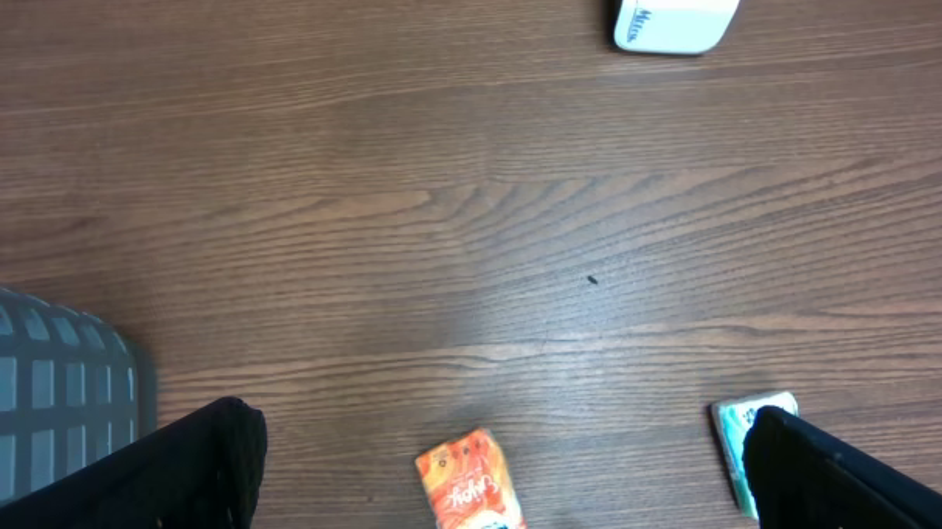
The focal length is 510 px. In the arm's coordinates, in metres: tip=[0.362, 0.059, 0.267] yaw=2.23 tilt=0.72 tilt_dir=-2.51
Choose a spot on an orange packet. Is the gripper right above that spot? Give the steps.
Orange packet: pixel (463, 467)
Spot straight below the gripper: (485, 398)
Error right in the picture ~ -0.014 m
Error up in the picture ~ -0.042 m
Picture right, in the arm's axes = (cos(yaw), sin(yaw)) = (cos(2.23), sin(2.23)) = (-0.612, 0.790)
Picture up, in the arm's axes = (-sin(yaw), cos(yaw)) = (-0.790, -0.612)
Move = error right * picture right + error up * picture up = -0.014 * (-0.612, 0.790) + (-0.042) * (-0.790, -0.612) = (0.042, 0.015) m
Goal = tip + move = (0.362, 0.059) + (0.042, 0.015) = (0.404, 0.074) m
Length of the move = sqrt(0.042**2 + 0.015**2) = 0.045 m
Lined up (within 0.02 m)? 0.045 >= 0.02, so no
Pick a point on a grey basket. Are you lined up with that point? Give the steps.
Grey basket: pixel (78, 376)
Spot straight below the gripper: (485, 398)
Error right in the picture ~ -0.214 m
Error up in the picture ~ 0.011 m
Picture right, in the arm's axes = (cos(yaw), sin(yaw)) = (cos(2.23), sin(2.23)) = (-0.612, 0.790)
Picture up, in the arm's axes = (-sin(yaw), cos(yaw)) = (-0.790, -0.612)
Move = error right * picture right + error up * picture up = -0.214 * (-0.612, 0.790) + 0.011 * (-0.790, -0.612) = (0.122, -0.176) m
Goal = tip + move = (0.362, 0.059) + (0.122, -0.176) = (0.484, -0.117) m
Length of the move = sqrt(0.122**2 + (-0.176)**2) = 0.214 m
Lined up (within 0.02 m)? 0.214 >= 0.02, so no
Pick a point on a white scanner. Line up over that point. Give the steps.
White scanner: pixel (677, 6)
Spot straight below the gripper: (485, 398)
Error right in the picture ~ 0.140 m
Error up in the picture ~ 0.289 m
Picture right, in the arm's axes = (cos(yaw), sin(yaw)) = (cos(2.23), sin(2.23)) = (-0.612, 0.790)
Picture up, in the arm's axes = (-sin(yaw), cos(yaw)) = (-0.790, -0.612)
Move = error right * picture right + error up * picture up = 0.140 * (-0.612, 0.790) + 0.289 * (-0.790, -0.612) = (-0.314, -0.066) m
Goal = tip + move = (0.362, 0.059) + (-0.314, -0.066) = (0.048, -0.007) m
Length of the move = sqrt((-0.314)**2 + (-0.066)**2) = 0.321 m
Lined up before the move (within 0.02 m)? 0.321 >= 0.02, so no
